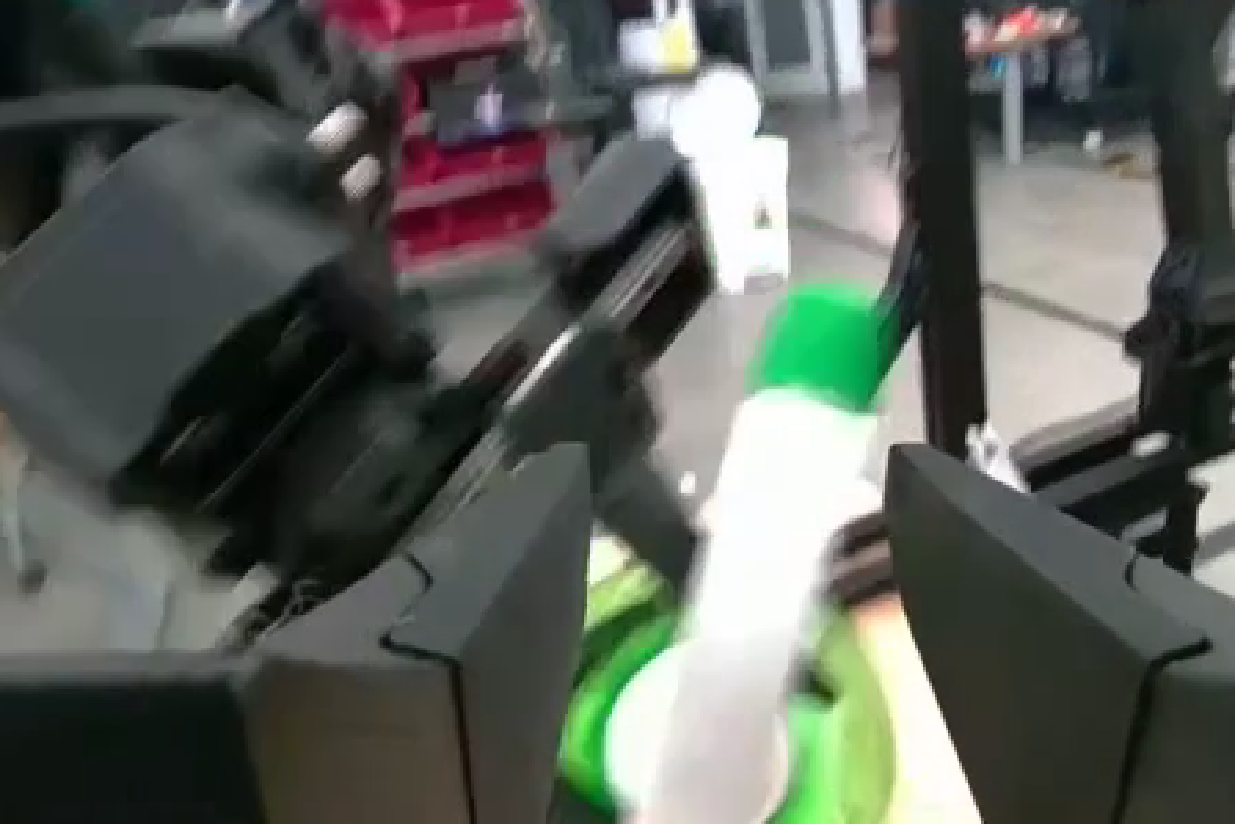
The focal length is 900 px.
### distance camera the green cap
Use millimetres.
The scene depth at the green cap is 105 mm.

### Measure the width of the green cap from the image. Use millimetres.
The estimated width of the green cap is 15 mm.

